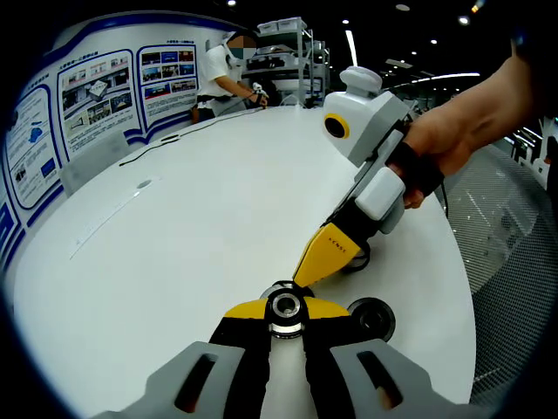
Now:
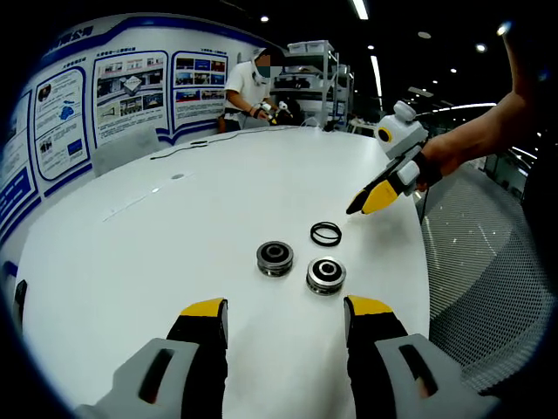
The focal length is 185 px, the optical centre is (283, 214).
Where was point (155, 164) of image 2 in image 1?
[122, 172]
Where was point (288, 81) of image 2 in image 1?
[261, 62]
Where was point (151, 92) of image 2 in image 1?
[118, 94]
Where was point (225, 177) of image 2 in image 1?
[198, 177]
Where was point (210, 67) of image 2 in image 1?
[178, 58]
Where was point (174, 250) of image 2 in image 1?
[144, 302]
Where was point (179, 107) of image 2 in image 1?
[149, 104]
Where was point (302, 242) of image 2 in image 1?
hidden
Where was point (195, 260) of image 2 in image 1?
[172, 319]
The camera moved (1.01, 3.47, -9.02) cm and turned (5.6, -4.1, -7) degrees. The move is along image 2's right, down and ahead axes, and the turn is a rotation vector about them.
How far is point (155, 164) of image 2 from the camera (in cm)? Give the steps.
In image 1: (122, 172)
Lens distortion: too large to triangulate
Estimated depth ≈ 60.3 cm
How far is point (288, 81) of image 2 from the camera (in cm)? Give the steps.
In image 1: (261, 62)
Lens distortion: too large to triangulate
Estimated depth ≈ 204.5 cm
